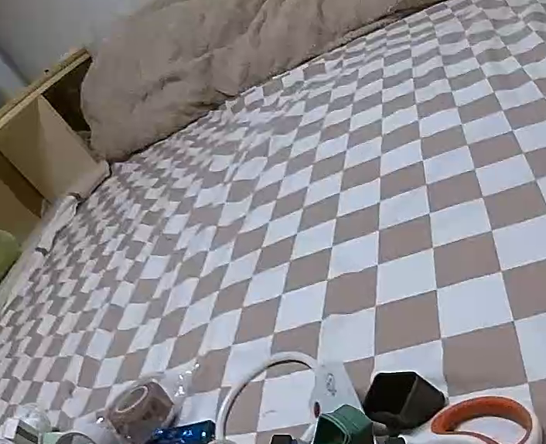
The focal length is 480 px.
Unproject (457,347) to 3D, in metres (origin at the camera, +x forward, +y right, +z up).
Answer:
(0.220, 0.092, -0.061)

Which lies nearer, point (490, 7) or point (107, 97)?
point (490, 7)

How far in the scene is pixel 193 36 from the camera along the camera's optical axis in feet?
3.135

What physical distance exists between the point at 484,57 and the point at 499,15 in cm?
14.1

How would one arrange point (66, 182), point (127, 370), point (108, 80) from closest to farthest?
point (127, 370)
point (108, 80)
point (66, 182)

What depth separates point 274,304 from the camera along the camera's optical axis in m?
0.346

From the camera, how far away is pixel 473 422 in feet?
0.565

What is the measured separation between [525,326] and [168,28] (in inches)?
38.30

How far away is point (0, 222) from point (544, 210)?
1.233m

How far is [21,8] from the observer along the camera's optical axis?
1.257 m

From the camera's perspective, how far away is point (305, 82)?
0.752m

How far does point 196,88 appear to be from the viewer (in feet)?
3.140

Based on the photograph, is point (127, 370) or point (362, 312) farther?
point (127, 370)

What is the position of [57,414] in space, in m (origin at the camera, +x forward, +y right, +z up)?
(0.434, -0.231, -0.185)

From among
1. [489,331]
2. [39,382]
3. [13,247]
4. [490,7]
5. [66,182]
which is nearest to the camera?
[489,331]

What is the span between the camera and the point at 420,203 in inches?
13.19

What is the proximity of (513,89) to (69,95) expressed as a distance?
111.6cm

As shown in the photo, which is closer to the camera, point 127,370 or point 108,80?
point 127,370

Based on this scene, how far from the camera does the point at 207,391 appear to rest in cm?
31.6

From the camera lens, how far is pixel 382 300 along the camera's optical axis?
28.1 centimetres

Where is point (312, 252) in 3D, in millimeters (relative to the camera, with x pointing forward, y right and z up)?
(370, 31, -24)

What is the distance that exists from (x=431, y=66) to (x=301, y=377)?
40.7cm

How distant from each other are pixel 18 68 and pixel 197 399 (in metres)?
1.502
